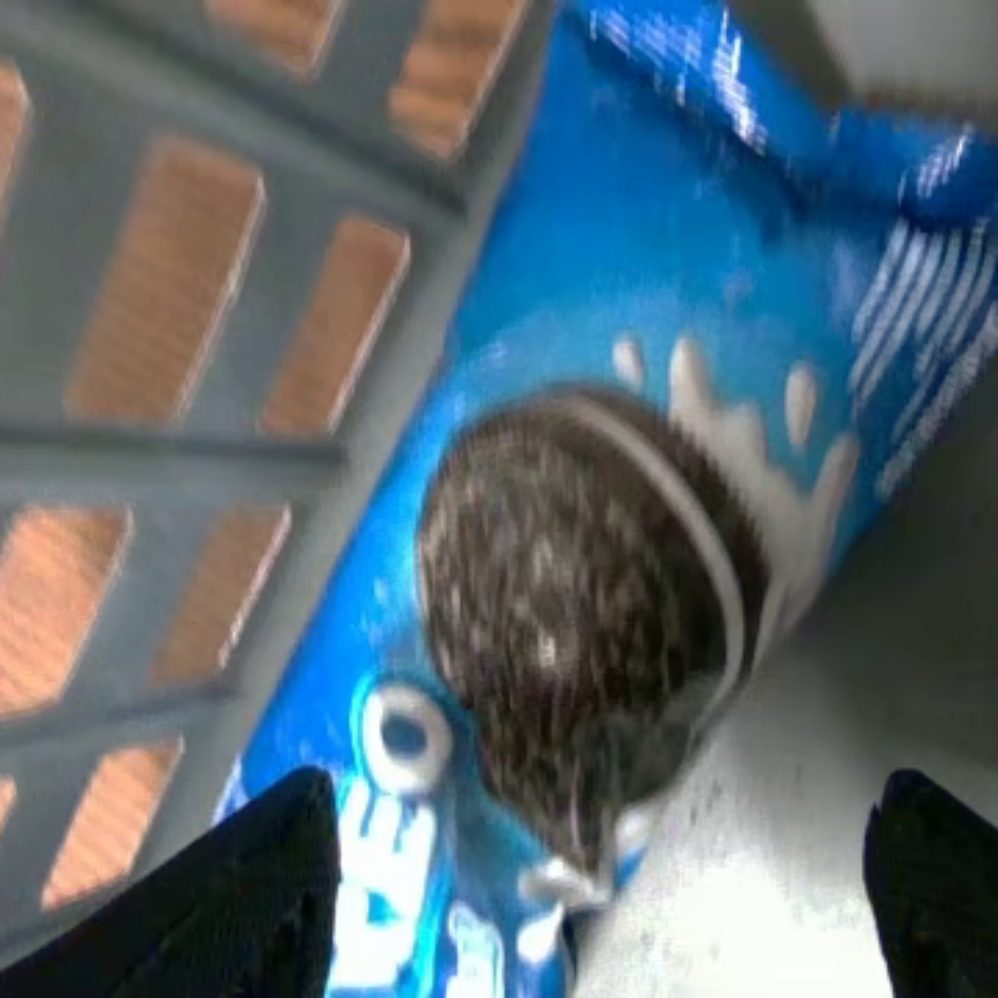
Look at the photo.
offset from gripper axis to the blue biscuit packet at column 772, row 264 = right: 2 centimeters, up: 5 centimeters
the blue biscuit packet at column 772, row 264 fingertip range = 6 centimeters
